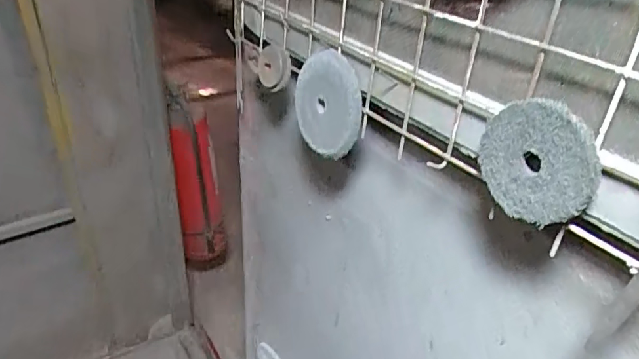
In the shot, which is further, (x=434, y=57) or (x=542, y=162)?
(x=434, y=57)

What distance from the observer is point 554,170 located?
0.337m

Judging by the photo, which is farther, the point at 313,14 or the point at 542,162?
the point at 313,14

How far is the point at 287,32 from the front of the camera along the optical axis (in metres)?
0.617

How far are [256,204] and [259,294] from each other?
202 mm

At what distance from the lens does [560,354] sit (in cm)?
44.9

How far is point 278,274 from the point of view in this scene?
35.47 inches

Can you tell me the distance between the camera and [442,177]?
1.660 ft

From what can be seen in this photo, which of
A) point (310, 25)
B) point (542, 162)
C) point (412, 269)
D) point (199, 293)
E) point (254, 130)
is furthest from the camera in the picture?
point (199, 293)

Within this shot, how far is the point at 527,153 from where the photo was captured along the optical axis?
35.3 cm

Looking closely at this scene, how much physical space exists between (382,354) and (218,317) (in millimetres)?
1028

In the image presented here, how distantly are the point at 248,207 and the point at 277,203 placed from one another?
10.6cm

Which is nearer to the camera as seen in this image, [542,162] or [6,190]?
[542,162]

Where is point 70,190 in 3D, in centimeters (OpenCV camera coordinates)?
(-70.7, 3.3, 140.0)

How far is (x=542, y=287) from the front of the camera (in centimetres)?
44.1

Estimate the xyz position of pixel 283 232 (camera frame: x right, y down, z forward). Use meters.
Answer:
(-0.062, 0.092, 0.846)

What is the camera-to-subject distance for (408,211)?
0.616m

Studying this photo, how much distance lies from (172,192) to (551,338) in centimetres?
133.7

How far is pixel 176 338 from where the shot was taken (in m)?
1.599

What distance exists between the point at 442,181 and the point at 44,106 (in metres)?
1.097

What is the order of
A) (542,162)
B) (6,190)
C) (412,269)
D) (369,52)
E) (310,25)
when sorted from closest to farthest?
(542,162) < (369,52) < (310,25) < (412,269) < (6,190)

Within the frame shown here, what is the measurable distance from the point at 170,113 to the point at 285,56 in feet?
3.076

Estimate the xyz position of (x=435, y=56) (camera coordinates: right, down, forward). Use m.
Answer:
(0.103, -0.110, 0.439)
